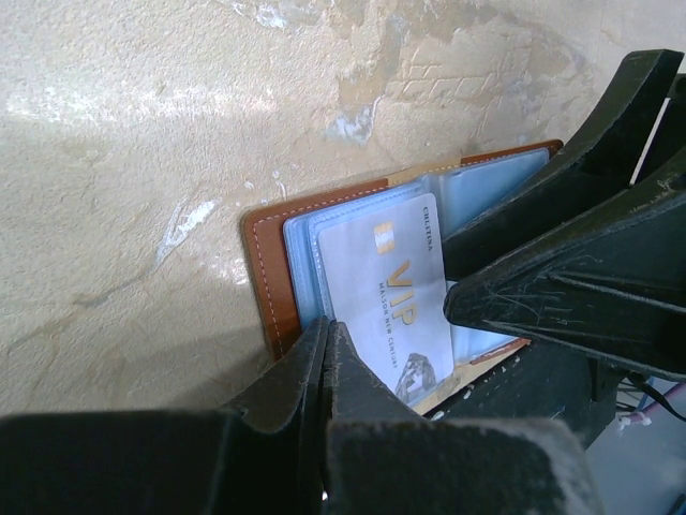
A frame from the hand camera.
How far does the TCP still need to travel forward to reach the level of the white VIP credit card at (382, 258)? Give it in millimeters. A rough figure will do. 22 mm
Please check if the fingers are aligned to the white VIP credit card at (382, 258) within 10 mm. no
